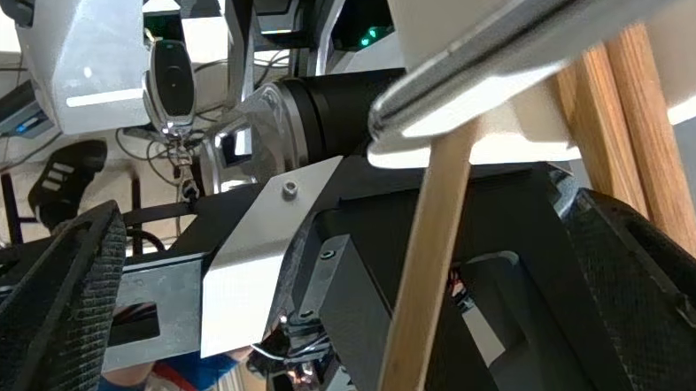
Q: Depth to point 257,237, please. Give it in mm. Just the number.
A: 349
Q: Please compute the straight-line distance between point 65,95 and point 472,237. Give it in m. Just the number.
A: 0.499
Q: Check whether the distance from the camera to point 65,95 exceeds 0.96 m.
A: No
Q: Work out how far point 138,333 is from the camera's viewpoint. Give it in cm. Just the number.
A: 38.7
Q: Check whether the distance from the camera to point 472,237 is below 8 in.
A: No
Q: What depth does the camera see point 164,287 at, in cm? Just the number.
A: 34.0
